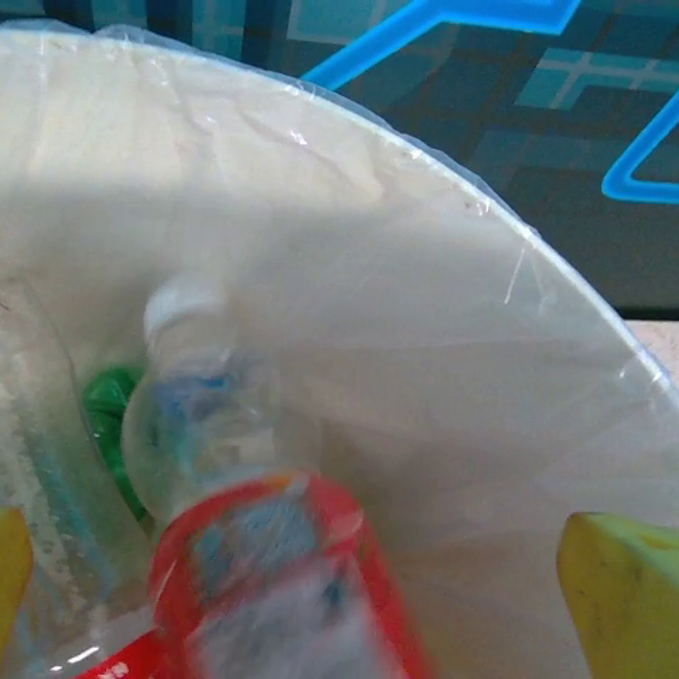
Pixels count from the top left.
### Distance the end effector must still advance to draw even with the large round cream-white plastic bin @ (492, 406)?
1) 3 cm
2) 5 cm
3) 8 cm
2

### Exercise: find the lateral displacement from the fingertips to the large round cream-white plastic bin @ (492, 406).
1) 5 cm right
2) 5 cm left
1

